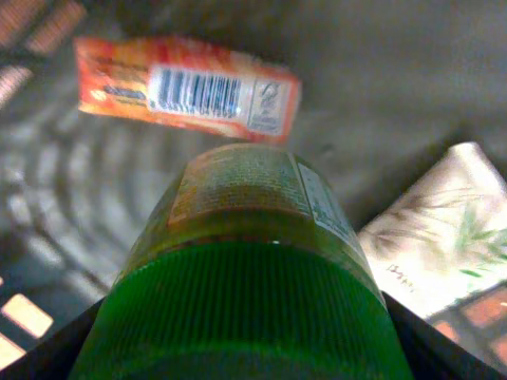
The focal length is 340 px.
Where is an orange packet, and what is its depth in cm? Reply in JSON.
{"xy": [186, 90], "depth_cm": 11.1}
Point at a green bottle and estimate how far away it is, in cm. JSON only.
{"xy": [247, 263], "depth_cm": 6.5}
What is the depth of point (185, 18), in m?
0.153
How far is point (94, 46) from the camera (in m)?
0.112
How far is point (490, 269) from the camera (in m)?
0.172
